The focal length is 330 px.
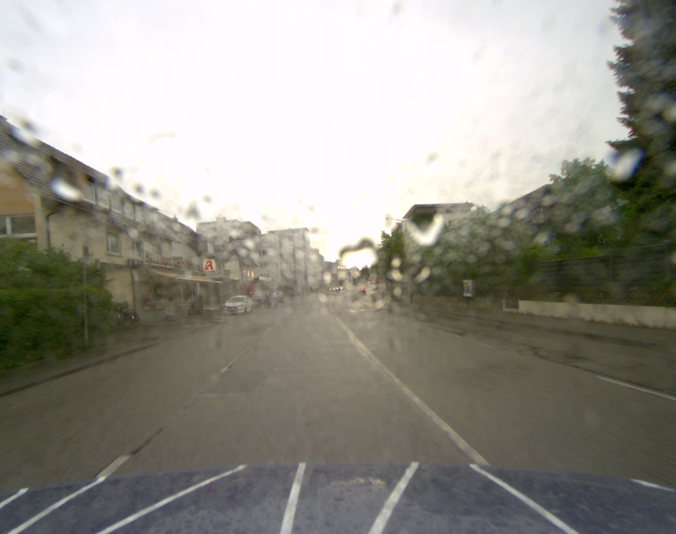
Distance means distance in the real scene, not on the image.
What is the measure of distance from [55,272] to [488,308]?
66.2 feet

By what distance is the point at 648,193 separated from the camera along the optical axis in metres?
13.8

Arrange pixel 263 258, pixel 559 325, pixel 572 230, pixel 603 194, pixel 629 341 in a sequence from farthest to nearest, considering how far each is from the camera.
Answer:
pixel 263 258 > pixel 603 194 > pixel 572 230 > pixel 559 325 > pixel 629 341

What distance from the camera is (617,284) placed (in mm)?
12925

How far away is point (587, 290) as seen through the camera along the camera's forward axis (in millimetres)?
14104

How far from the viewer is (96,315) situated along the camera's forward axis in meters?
9.26

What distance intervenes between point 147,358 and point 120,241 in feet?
46.4

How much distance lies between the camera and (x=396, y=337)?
11.7m

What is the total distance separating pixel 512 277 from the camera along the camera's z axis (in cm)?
2029

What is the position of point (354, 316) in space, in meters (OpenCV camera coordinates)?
(0.87, 3.22, 21.10)

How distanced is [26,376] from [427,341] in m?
10.6

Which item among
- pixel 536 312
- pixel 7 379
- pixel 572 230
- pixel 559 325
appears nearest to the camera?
pixel 7 379

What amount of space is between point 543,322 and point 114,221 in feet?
71.5

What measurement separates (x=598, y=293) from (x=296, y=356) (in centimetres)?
1167

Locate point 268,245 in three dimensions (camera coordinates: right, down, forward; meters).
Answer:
(-16.62, -4.72, 76.77)

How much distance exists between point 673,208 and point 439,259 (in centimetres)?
1412

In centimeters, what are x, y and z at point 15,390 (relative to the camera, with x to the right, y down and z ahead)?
(-594, 225, 533)

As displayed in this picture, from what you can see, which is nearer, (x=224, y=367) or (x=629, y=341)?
(x=224, y=367)

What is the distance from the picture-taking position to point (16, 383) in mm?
5930

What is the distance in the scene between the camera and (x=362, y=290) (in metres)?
74.0

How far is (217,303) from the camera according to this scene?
3271 cm

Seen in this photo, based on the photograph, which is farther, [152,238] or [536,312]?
[152,238]

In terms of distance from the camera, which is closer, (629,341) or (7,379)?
(7,379)
